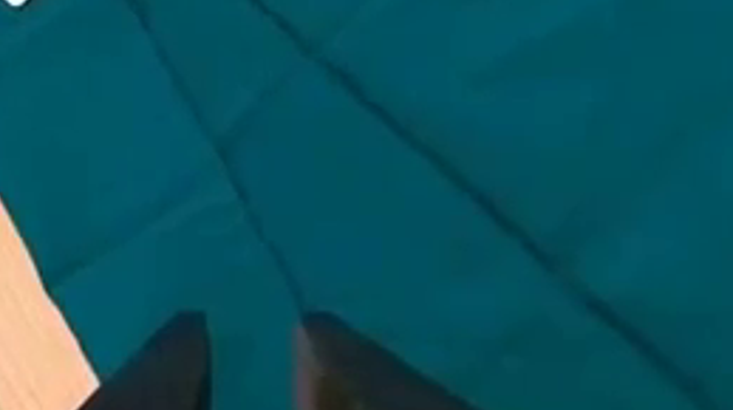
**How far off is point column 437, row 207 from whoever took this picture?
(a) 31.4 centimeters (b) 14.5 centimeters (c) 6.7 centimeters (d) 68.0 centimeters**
a

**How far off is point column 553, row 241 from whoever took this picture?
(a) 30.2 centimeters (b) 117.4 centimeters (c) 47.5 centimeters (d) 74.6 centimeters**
a

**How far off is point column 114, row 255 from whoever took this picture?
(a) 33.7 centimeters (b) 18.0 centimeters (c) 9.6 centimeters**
a

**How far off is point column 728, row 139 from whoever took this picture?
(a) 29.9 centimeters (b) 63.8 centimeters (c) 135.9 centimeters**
a

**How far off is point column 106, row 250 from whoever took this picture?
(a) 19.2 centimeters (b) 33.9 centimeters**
b

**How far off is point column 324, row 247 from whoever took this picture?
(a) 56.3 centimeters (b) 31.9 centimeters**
b

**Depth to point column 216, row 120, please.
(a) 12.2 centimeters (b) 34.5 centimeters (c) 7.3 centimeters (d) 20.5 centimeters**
b

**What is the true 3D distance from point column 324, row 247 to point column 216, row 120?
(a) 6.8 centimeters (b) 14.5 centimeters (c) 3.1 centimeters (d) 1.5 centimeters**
a

